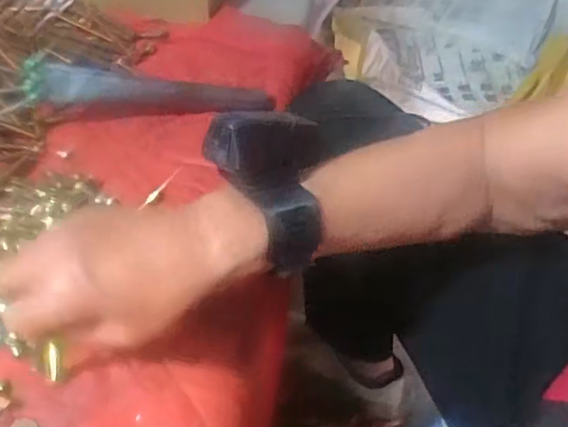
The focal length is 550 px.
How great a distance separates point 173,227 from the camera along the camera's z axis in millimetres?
299

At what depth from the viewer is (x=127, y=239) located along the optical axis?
291 millimetres

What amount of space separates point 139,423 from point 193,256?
15.0 cm

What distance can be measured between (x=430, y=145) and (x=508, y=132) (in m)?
0.043

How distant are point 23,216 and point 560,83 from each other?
4.122 ft

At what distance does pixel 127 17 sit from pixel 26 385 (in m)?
0.473

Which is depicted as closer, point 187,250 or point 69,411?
point 187,250

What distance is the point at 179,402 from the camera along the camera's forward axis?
1.219 feet

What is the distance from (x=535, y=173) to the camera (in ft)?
1.097

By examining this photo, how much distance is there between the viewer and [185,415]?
1.205 feet

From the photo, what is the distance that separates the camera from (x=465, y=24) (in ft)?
4.548

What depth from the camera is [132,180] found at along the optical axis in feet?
1.682

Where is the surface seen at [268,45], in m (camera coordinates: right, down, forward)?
(-0.019, -0.188, 0.633)

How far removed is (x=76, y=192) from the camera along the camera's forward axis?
18.80 inches

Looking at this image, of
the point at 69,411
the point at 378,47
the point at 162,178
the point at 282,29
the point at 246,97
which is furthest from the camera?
the point at 378,47

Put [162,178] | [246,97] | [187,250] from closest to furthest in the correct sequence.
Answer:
[187,250] → [162,178] → [246,97]

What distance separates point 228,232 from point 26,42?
39.9 cm

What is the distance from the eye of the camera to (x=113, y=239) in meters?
0.290

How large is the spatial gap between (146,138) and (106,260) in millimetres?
282

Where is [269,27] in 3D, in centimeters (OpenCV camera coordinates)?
(-1.9, -21.0, 64.0)

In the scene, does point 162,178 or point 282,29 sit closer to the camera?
point 162,178

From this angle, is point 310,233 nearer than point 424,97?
Yes

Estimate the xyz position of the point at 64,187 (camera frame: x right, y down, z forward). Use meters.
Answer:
(-0.200, -0.025, 0.485)
